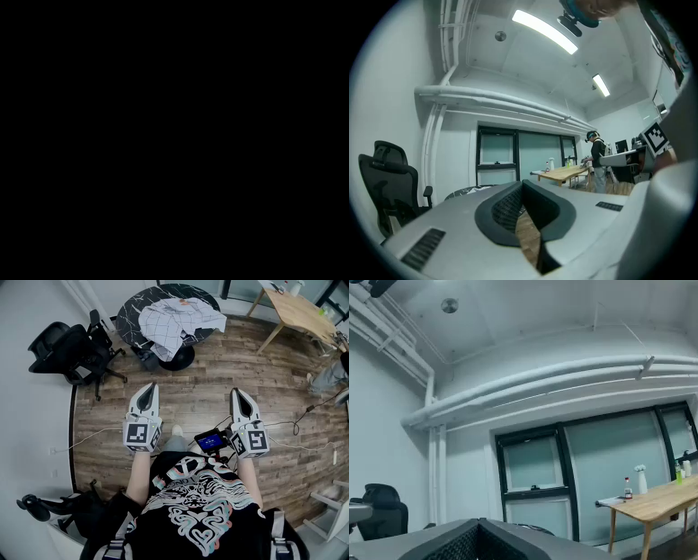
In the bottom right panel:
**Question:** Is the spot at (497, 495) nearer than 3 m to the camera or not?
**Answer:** Yes.

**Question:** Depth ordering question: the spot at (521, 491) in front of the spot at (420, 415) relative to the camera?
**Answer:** No.

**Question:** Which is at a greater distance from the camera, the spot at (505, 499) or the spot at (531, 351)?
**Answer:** The spot at (531, 351).

